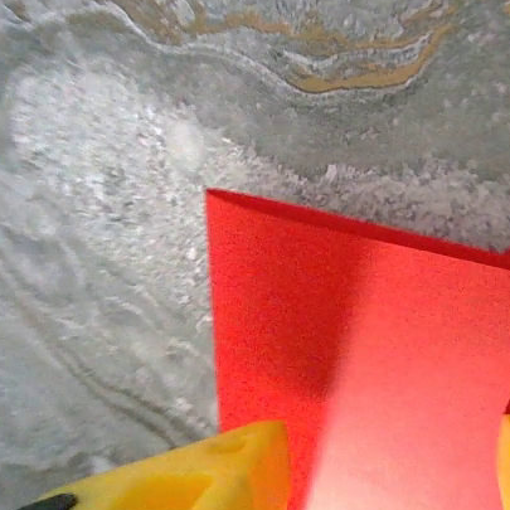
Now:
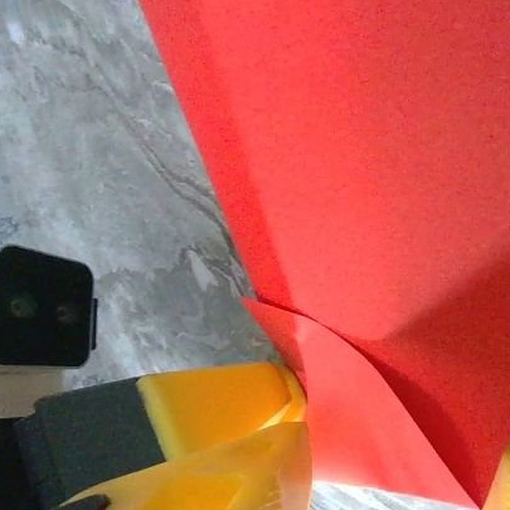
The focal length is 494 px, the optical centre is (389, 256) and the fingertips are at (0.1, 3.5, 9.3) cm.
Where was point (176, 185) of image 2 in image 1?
[104, 393]
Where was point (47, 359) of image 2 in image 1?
out of view
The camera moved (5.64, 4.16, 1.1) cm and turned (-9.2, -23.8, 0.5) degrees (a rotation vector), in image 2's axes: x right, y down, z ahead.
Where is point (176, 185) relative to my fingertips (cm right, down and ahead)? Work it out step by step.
Same point in image 1: (104, 393)
Lens distortion: small
Without the rotation = (104, 393) rotated by (9.2, 23.8, -0.5) degrees = (341, 299)
Shift in x = 341 - 176 = 165 px
Pixels from centre = 341 - 389 = -48 px
Depth = (focal length * move right - pixels from centre * move ahead) / shift = (494 * 5.64 - (-48) * 1.1) / 165 = (2786.16 - (-52.8)) / 165 = 2838.96 / 165 = 17.2 cm
Right of the camera = (x - centre x) * depth / focal length = (176 - 389) * 17.2 / 494 = -7.4 cm
Down from the camera = (y - centre y) * depth / focal length = (185 - 256) * 17.2 / 494 = -2.5 cm
Offset = (right, down, depth) - fingertips = (-7.4, -2.5, 17.2) - (0.1, 3.5, 9.3) = (-7.5, -6.0, 7.9) cm
Between the fingers? no
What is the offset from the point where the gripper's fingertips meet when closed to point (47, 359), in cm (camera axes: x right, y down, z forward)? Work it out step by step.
Same point in image 1: out of view, so can't triangulate
Depth: about 17.8 cm
Right of the camera: about -12.5 cm
Down from the camera: about 3.8 cm
Offset = (right, down, depth) - fingertips = (-12.5, 3.8, 17.8) - (0.1, 3.5, 9.3) = (-12.6, 0.3, 8.5) cm
Between the fingers? no
